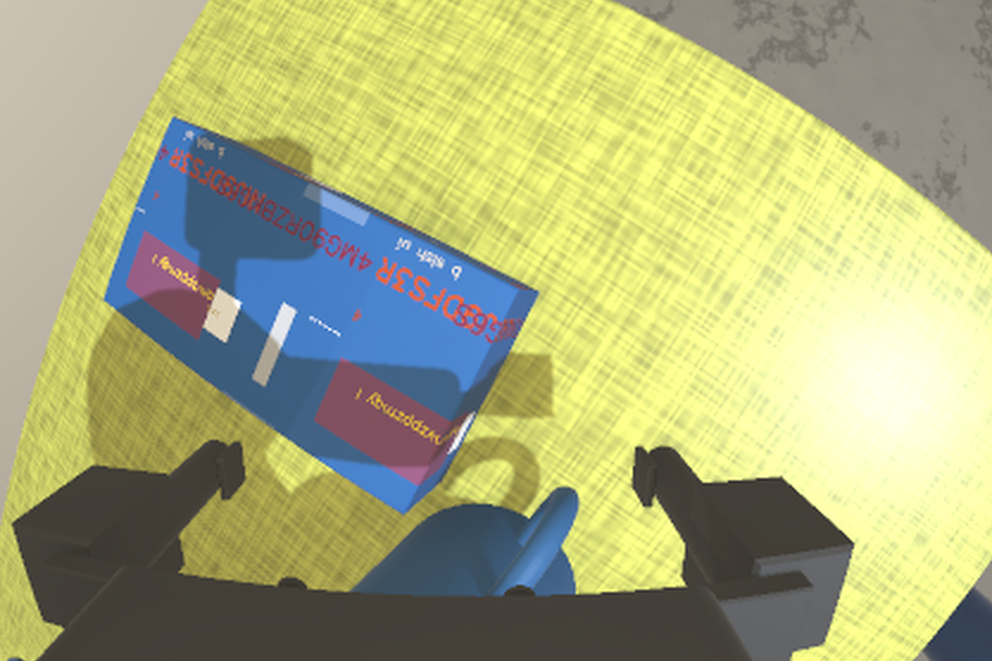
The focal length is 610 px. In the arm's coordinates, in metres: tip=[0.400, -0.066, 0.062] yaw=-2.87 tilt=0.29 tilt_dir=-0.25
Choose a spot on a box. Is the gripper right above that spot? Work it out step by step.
Box: pixel (315, 310)
Where the gripper would land: (508, 407)
Gap right in the image: about -0.064 m
Gap up in the image: about 0.042 m
Image right, in the arm's axes = (cos(yaw), sin(yaw)) = (cos(-2.87), sin(-2.87)) = (-0.963, -0.268)
Image up, in the arm's axes = (-sin(yaw), cos(yaw)) = (0.268, -0.963)
Move = gap right * image right + gap up * image up = -0.064 * (-0.963, -0.268) + 0.042 * (0.268, -0.963) = (0.073, -0.023) m
Goal = tip + move = (0.400, -0.066) + (0.073, -0.023) = (0.473, -0.089) m
Length of the move = sqrt(0.073^2 + (-0.023)^2) = 0.077 m
Lined up (within 0.02 m)? 0.077 >= 0.02, so no
